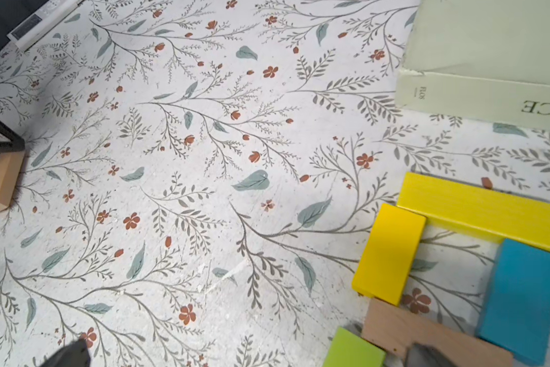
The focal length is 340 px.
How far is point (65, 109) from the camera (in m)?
0.446
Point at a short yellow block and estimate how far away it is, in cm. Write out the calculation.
Pixel: (378, 278)
Edge pixels: (374, 297), (403, 209)
Span in the image = √((403 − 374)² + (297 − 209)²) = 93 px
Physical span ≈ 6.0 cm
Distance from the camera = focal length × physical span / span in the image = 340 × 6.0 / 93 = 21.9 cm
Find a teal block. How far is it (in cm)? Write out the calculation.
Pixel: (524, 282)
Edge pixels: (509, 350), (535, 248)
Span in the image = √((535 − 509)² + (350 − 248)²) = 105 px
Physical span ≈ 5.9 cm
Distance from the camera = focal length × physical span / span in the image = 340 × 5.9 / 105 = 19.1 cm
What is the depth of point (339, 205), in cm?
27.0
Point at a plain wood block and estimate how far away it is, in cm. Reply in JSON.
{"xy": [395, 329], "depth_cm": 20.5}
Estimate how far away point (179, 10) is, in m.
0.483
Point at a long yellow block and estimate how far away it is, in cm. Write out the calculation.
Pixel: (463, 208)
Edge pixels: (473, 236), (484, 189)
Span in the image = √((484 − 473)² + (236 − 189)²) = 48 px
Physical span ≈ 3.1 cm
Distance from the camera = focal length × physical span / span in the image = 340 × 3.1 / 48 = 22.0 cm
